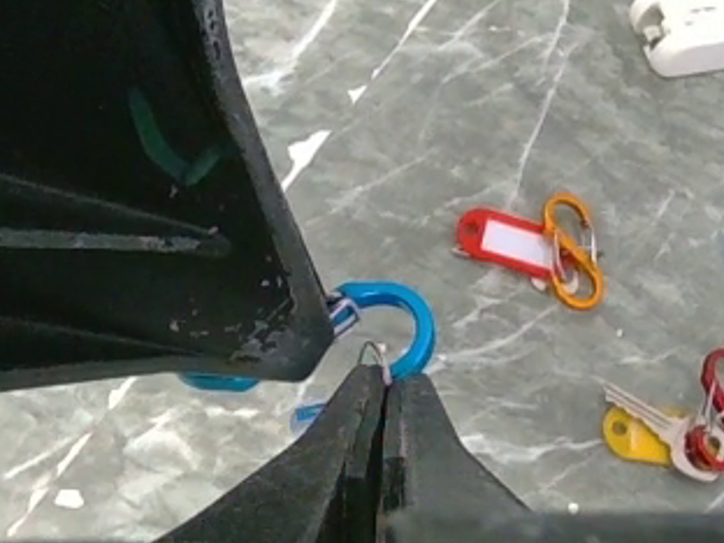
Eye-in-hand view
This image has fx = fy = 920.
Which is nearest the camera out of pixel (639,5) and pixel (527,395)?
Pixel (527,395), I think.
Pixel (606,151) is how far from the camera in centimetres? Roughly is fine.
Looks like 40 centimeters.
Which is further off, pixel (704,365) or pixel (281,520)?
Probably pixel (704,365).
